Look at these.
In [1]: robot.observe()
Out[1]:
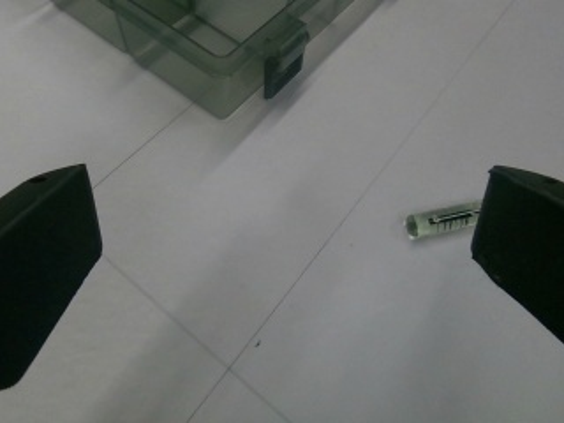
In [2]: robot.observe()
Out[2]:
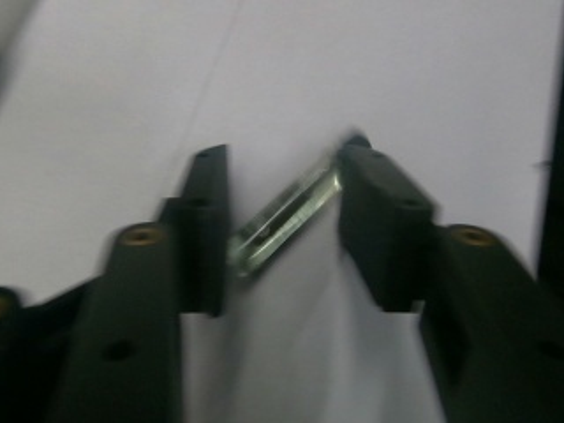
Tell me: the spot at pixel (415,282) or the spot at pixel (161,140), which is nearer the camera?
The spot at pixel (415,282).
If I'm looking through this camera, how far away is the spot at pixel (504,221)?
About 12.1 cm.
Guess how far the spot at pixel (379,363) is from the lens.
About 10.5 cm.
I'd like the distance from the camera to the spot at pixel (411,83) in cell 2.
About 12.9 cm.
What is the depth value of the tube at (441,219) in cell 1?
About 17.1 cm.
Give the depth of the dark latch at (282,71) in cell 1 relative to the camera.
About 18.0 cm.
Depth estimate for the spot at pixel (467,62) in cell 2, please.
About 13.4 cm.
